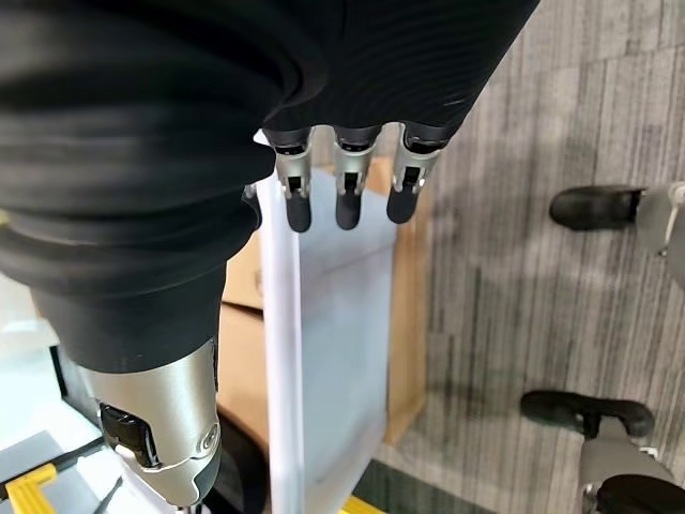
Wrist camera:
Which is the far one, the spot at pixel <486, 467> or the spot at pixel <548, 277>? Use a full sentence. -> Ranking the spot at pixel <486, 467> and the spot at pixel <548, 277> by depth, the farther comes out as the spot at pixel <486, 467>.
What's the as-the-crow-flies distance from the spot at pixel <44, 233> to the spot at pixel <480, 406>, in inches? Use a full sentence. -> Measured point to point, the spot at pixel <44, 233> and the spot at pixel <480, 406> are 29.0 inches apart.
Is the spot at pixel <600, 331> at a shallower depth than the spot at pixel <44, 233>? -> Nope
